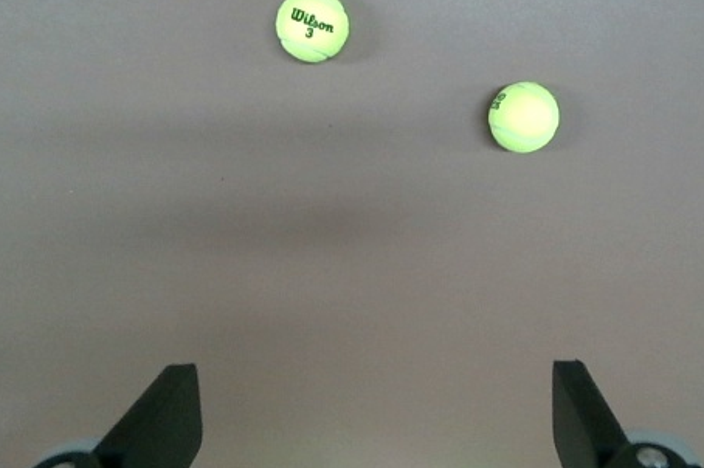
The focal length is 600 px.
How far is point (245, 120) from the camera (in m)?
0.628
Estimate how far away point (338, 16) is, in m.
0.561
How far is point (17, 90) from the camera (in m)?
0.622
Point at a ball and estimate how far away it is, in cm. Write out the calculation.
Pixel: (310, 24)
Endpoints: (276, 26), (348, 26)
Span in pixels = 348 - 276 = 72 px
Actual span ≈ 6.6 cm
Distance = focal length · actual span / span in pixels = 600 · 6.6 / 72 = 55.0 cm
